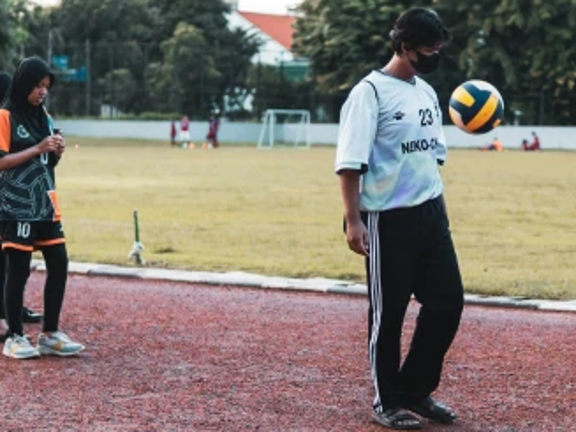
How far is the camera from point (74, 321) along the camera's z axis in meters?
11.0

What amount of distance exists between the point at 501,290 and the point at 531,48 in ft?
178

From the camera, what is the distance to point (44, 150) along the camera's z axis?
9.08m

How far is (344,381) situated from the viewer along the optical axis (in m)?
8.37

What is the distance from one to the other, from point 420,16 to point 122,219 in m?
14.3

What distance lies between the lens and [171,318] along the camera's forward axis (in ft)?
36.4

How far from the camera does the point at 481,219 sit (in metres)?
20.5

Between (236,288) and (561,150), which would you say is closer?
(236,288)

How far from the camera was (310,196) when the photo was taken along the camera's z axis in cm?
2647

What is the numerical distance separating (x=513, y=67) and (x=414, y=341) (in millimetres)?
59281

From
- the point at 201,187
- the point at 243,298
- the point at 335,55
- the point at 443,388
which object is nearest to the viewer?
the point at 443,388

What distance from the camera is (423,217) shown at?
696 cm

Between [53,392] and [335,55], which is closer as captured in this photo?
[53,392]

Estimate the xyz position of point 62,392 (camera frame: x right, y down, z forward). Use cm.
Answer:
(-126, 99, 817)

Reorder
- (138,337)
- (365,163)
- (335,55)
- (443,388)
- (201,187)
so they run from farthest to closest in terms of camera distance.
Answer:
(335,55), (201,187), (138,337), (443,388), (365,163)

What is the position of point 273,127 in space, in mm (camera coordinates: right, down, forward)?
(-684, -4371, 70768)

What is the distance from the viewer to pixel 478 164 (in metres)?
42.1

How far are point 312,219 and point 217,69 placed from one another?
55271mm

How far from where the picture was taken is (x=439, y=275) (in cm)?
697

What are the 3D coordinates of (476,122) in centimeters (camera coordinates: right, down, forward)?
(99, -49, 742)

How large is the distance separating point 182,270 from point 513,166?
92.2 ft

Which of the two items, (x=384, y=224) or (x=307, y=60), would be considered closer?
(x=384, y=224)

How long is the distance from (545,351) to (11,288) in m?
3.48
